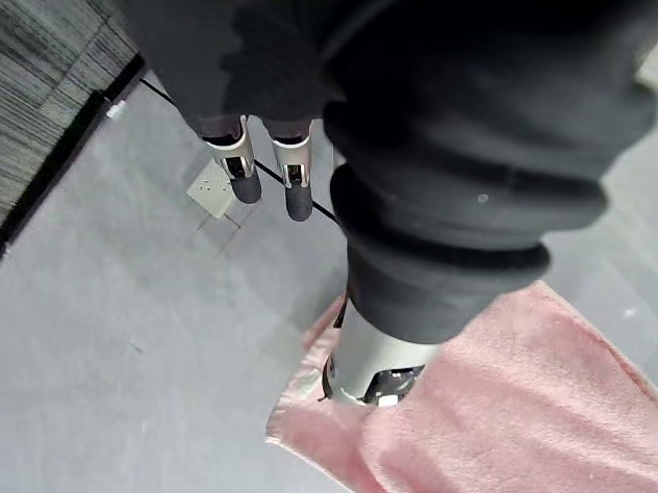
Measured from the camera, the spot at pixel (541, 317) is 293 millimetres away.
The spot at pixel (476, 216) sits 92 millimetres from the camera.
Between the spot at pixel (415, 419) and the spot at pixel (463, 151), the lens is nearest to the spot at pixel (463, 151).
Comparing how far the spot at pixel (575, 463) and the spot at pixel (15, 344) are from the camera, the nearer is the spot at pixel (575, 463).
Seen from the camera, the spot at pixel (258, 47) lies at a depth of 103 millimetres.
The spot at pixel (15, 344) and the spot at pixel (415, 419) sit about 719 millimetres from each other.
